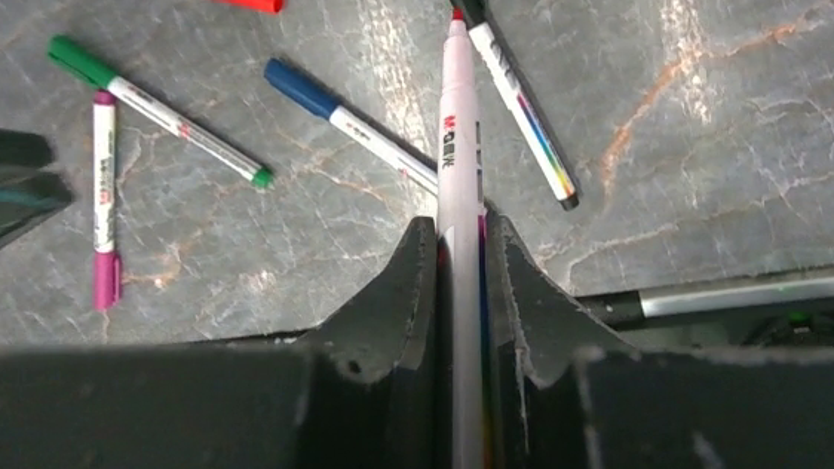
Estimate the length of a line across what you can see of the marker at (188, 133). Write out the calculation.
Real size ~ 14.0 cm
Endpoints: (51, 42), (266, 185)
Size in the image = sqrt((266 - 51)**2 + (185 - 42)**2) = 258 px
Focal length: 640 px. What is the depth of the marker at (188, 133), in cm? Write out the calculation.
Distance = focal length * real size / size in the image = 640 * 14.0 / 258 = 34.7 cm
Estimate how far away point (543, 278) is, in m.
0.103
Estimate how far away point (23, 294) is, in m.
0.417
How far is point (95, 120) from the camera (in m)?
0.353
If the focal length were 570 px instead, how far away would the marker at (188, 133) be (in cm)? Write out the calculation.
Distance = focal length * real size / size in the image = 570 * 14.0 / 258 = 30.9 cm
